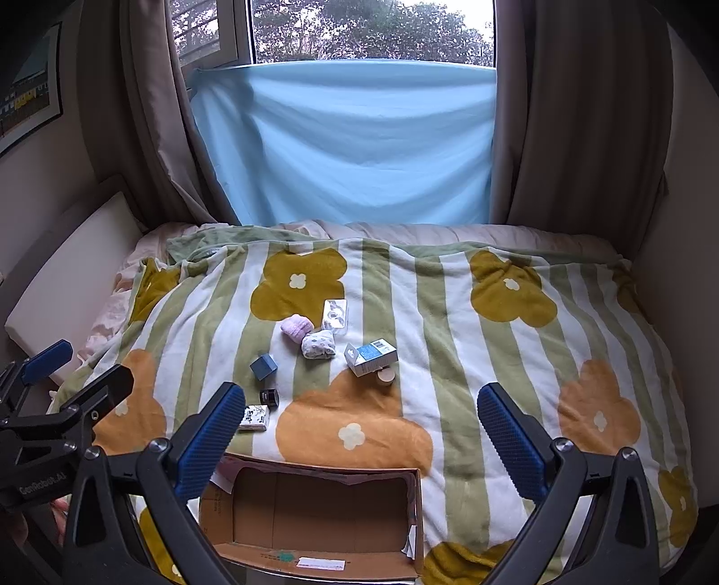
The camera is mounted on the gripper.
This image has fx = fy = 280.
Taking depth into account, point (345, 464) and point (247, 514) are twenty centimetres apart.
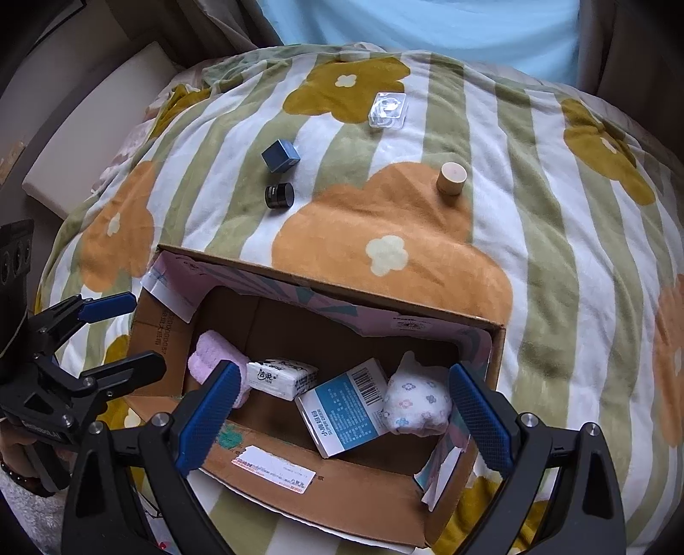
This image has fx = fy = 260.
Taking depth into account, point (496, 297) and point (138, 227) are fifty-six centimetres apart.
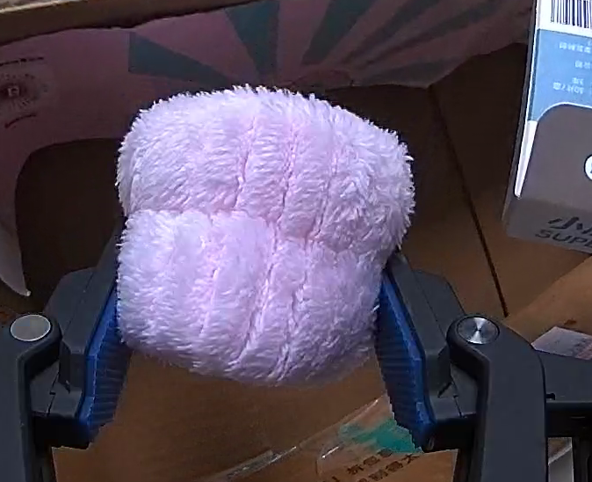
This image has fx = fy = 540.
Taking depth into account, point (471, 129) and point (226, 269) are twenty-three centimetres apart.
